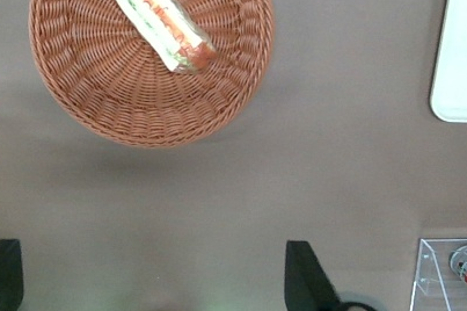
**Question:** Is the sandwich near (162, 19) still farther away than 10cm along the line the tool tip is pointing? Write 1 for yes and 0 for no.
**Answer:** 1

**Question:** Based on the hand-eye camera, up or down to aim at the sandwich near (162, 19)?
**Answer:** up

